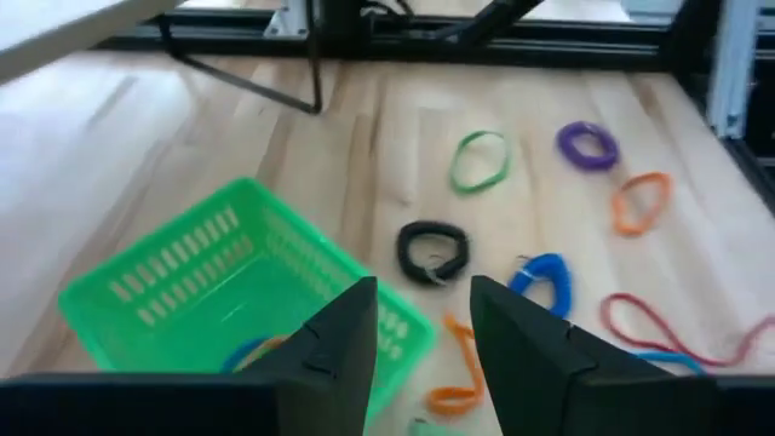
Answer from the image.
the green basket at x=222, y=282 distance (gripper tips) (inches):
7
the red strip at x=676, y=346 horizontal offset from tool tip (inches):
6 right
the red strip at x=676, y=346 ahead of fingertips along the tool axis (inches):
4
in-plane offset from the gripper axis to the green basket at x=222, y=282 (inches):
5 left, 3 down
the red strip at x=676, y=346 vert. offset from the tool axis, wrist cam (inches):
4 down
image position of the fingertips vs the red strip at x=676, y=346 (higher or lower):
higher
